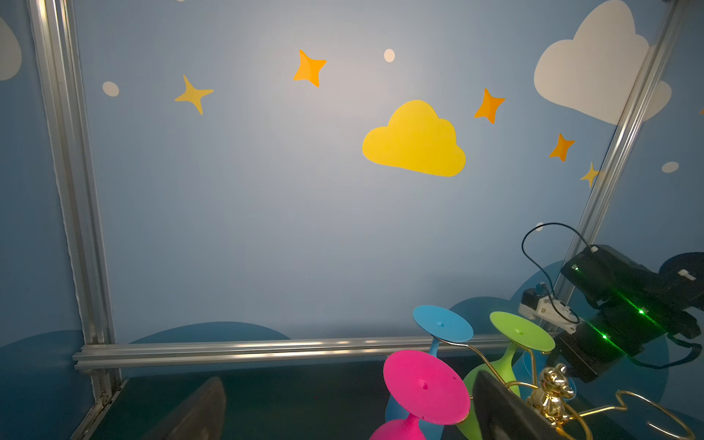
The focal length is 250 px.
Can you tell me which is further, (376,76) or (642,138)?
(642,138)

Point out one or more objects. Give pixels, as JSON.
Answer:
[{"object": "wine glass rack", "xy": [552, 392]}]

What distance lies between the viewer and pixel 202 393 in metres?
0.083

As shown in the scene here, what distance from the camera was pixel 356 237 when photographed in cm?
56.2

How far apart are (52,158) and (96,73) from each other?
0.138 metres

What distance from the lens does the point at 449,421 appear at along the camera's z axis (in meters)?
0.182

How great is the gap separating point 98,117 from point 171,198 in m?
0.143

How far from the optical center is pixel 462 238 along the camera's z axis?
63.6cm

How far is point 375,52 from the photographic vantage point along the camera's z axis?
1.499 ft

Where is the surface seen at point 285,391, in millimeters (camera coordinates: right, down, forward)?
(-130, 291, 527)

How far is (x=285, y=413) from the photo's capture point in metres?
0.483

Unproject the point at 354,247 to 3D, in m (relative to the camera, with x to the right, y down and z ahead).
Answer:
(0.017, 0.007, 0.566)

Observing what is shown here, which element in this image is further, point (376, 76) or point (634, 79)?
point (634, 79)

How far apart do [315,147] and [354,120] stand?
0.300 ft

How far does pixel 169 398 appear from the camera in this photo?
1.553ft

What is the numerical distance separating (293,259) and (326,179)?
175mm

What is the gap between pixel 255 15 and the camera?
0.397 metres

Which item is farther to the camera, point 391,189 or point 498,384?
point 391,189
